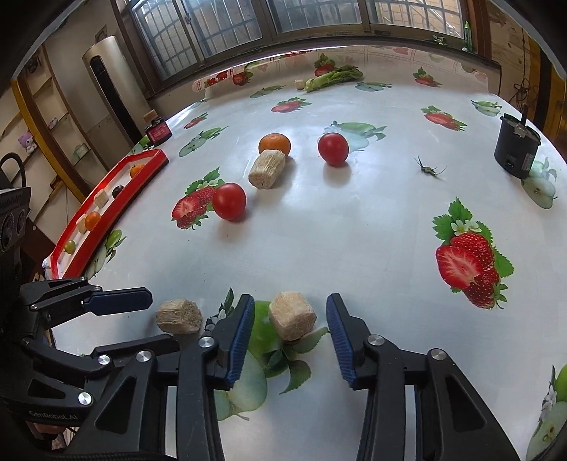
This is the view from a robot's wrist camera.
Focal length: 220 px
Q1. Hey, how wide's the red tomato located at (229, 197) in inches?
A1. 1.2 in

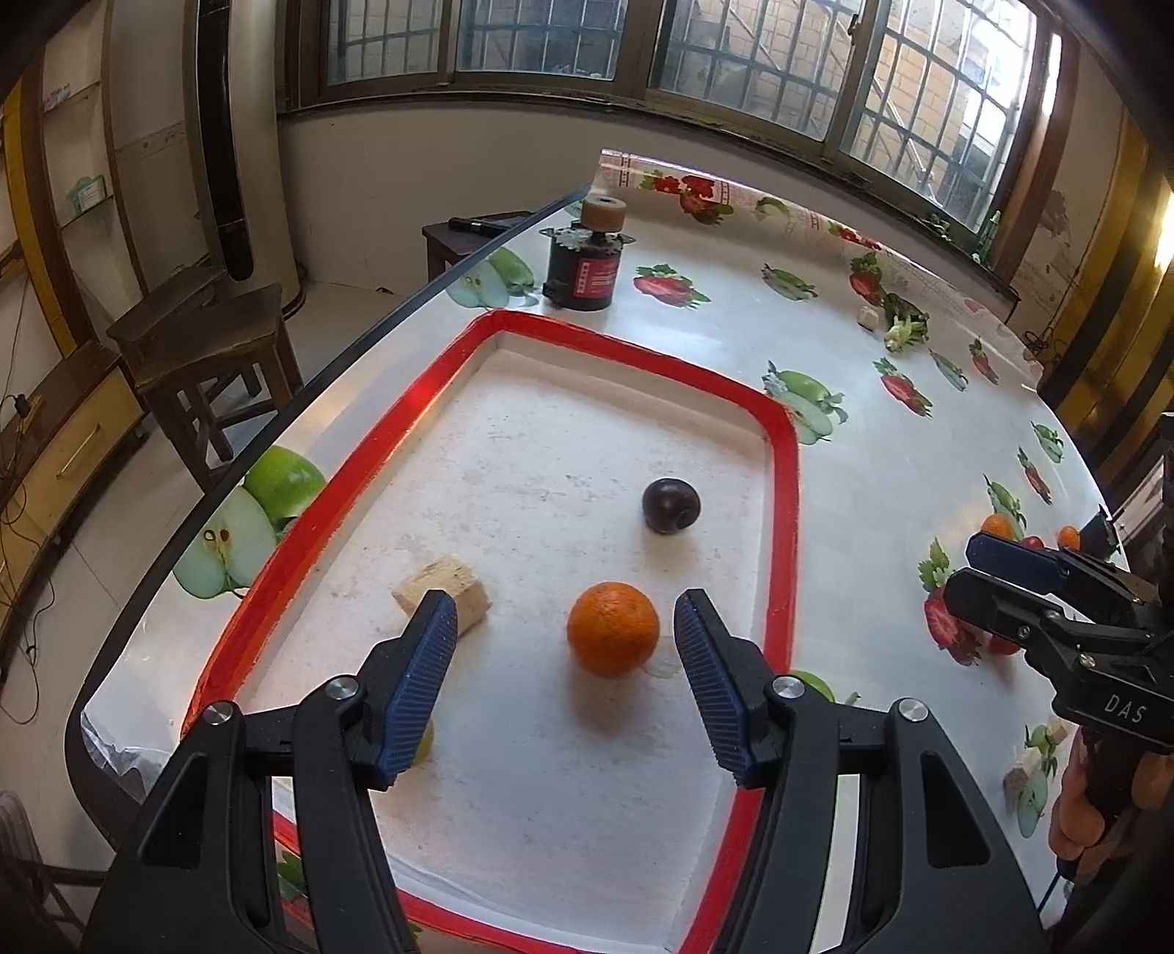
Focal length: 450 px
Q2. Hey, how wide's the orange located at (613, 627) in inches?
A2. 1.4 in

